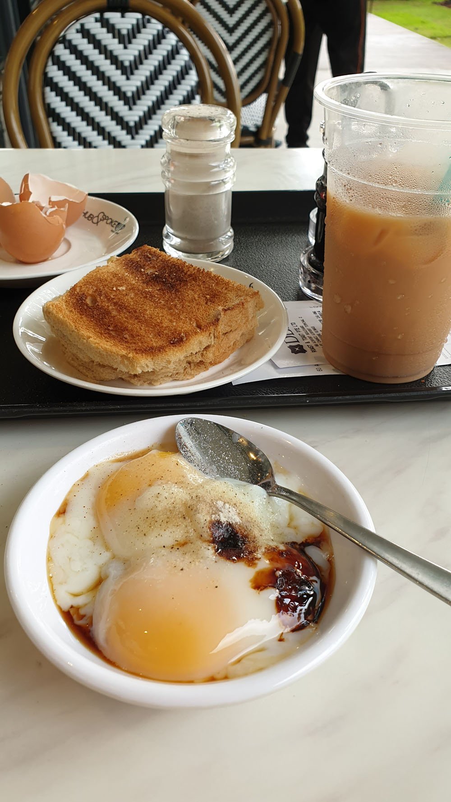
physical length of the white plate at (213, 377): 13.8 cm
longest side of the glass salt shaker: 9.6 cm
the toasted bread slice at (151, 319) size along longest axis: 11.0 cm
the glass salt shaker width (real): 4.4 cm
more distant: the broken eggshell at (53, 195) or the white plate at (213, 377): the broken eggshell
